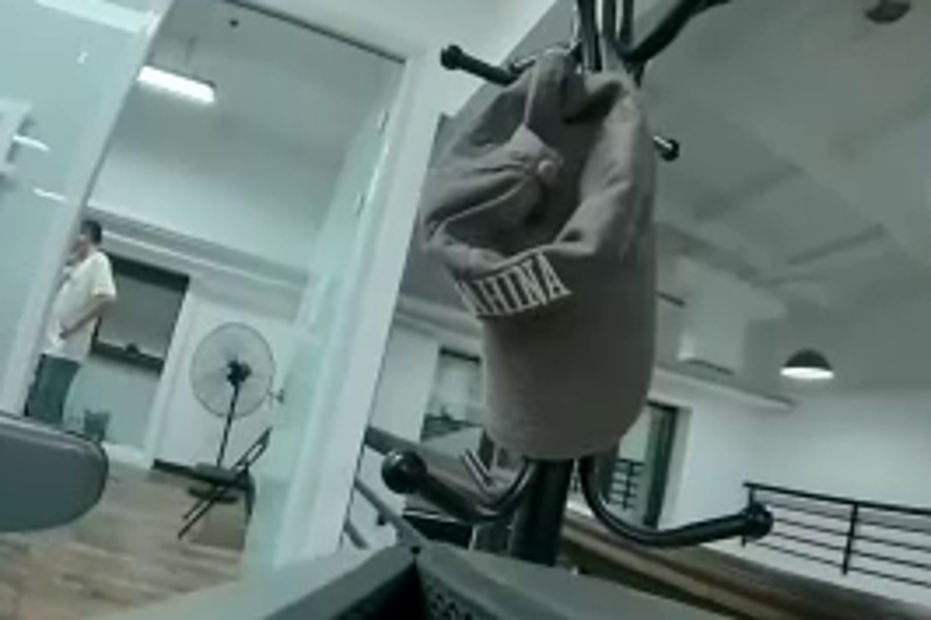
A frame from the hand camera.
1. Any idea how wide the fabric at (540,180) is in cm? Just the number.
11.8
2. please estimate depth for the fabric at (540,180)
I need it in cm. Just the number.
30.1
